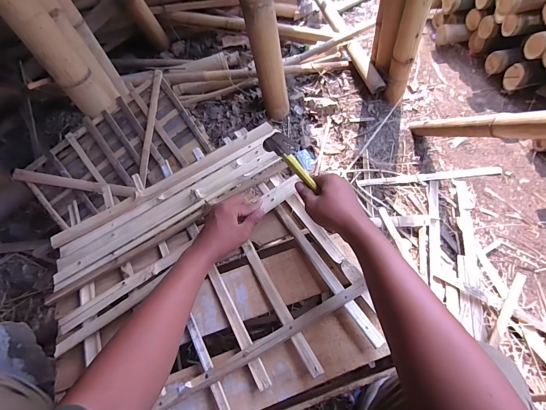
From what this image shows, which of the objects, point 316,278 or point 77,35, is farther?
point 77,35

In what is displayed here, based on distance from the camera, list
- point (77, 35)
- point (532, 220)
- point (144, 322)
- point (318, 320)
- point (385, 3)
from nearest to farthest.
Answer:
point (144, 322)
point (318, 320)
point (77, 35)
point (532, 220)
point (385, 3)

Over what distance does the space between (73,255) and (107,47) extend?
119.3cm

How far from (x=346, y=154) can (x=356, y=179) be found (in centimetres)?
11.8

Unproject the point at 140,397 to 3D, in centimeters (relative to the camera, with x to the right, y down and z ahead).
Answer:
(-14.5, 21.0, 31.6)

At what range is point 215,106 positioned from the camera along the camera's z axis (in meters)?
1.23

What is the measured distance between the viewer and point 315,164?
41.63 inches

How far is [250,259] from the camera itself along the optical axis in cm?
52.0

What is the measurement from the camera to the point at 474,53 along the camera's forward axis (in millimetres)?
1300

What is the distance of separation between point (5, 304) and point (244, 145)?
894 mm

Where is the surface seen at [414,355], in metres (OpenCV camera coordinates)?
(0.146, 0.155, 0.299)

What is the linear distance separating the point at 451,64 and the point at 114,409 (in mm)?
1665

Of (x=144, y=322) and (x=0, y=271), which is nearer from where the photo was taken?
(x=144, y=322)

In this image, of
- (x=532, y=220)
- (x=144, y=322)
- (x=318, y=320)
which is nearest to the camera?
(x=144, y=322)

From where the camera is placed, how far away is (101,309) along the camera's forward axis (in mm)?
501

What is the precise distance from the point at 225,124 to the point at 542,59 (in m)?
1.15

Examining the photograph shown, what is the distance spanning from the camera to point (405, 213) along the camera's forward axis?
0.92 m

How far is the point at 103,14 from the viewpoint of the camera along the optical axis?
1218 mm

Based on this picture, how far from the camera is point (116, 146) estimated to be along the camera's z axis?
2.805 feet

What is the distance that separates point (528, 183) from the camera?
0.96 m

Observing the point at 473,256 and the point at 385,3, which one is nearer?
the point at 473,256

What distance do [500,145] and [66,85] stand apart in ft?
4.62

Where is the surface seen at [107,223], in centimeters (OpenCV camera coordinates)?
(-33.8, 3.8, 59.3)
